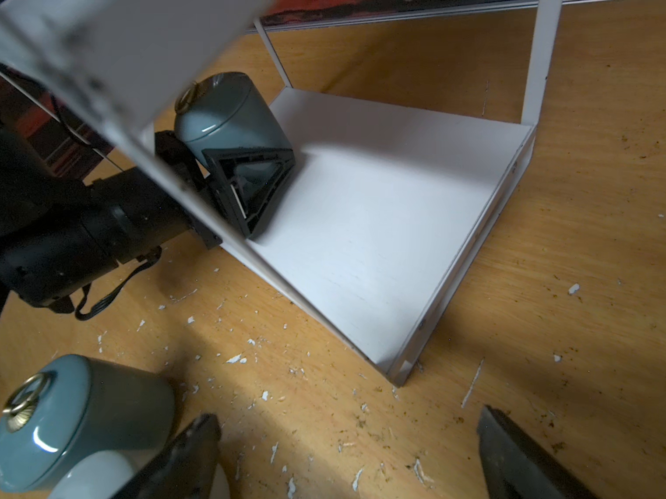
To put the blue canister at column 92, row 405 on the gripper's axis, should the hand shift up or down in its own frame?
down
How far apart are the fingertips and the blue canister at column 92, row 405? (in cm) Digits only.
19.3
